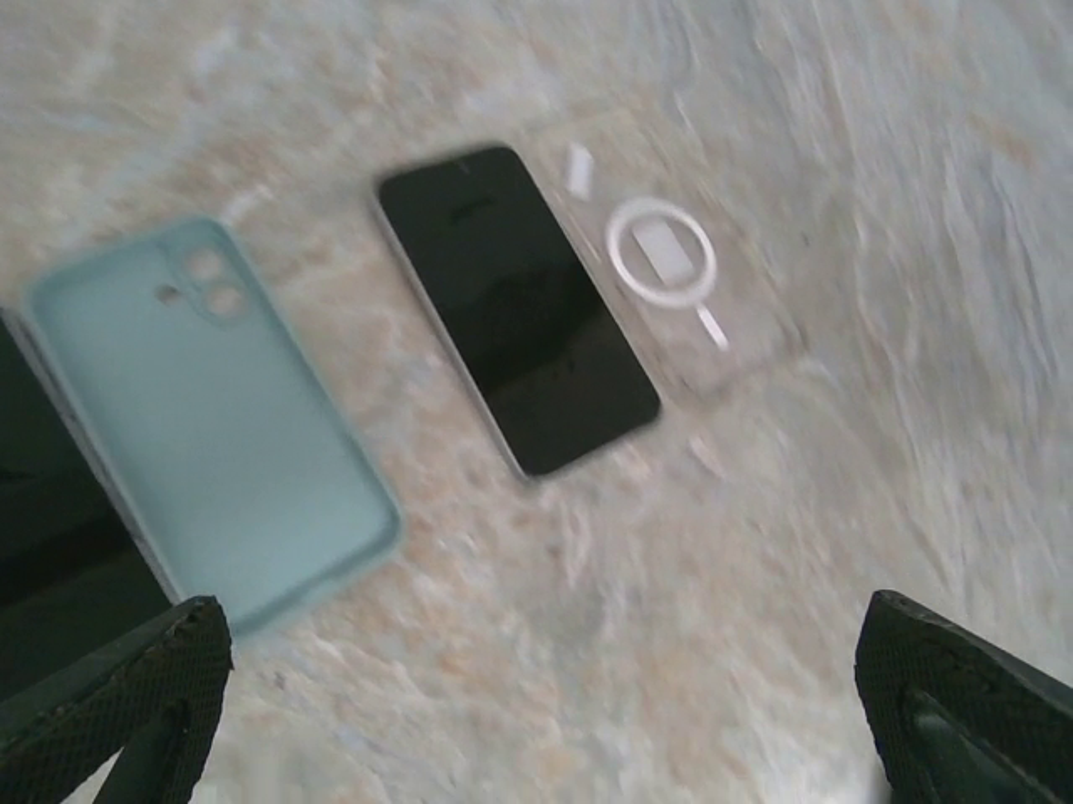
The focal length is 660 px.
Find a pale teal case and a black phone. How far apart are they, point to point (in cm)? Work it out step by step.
Pale teal case: pixel (252, 493), depth ≈ 22.7 cm
Black phone: pixel (79, 585), depth ≈ 20.1 cm
Difference across the image ≈ 4.9 cm
Depth difference = 22.7 − 20.1 = 2.6 cm
Straight-line distance = √(difference across the image² + depth difference²) = √(4.9² + 2.6²) = 5.5 cm
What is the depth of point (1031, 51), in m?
0.452
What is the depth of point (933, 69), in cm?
41.6
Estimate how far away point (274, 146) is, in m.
0.278
